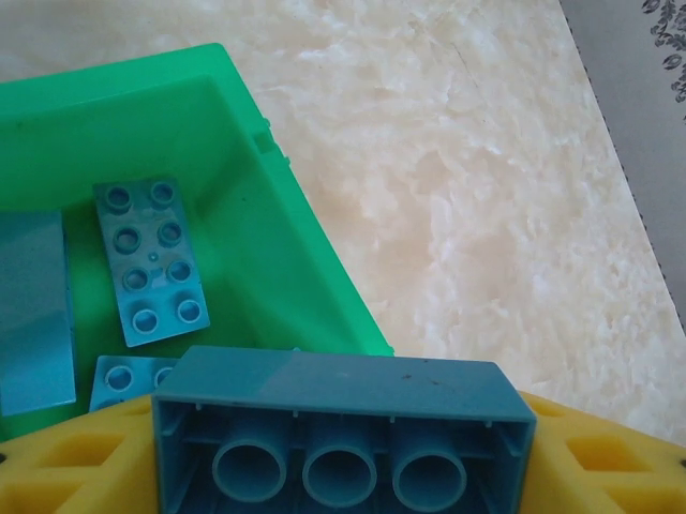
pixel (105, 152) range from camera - 0.138 m
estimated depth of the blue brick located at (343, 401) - 0.069 m
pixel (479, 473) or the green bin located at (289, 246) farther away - the green bin located at (289, 246)
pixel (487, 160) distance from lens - 0.311 m
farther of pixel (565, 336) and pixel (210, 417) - pixel (565, 336)
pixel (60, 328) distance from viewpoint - 0.134 m
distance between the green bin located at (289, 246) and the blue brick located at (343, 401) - 0.079 m
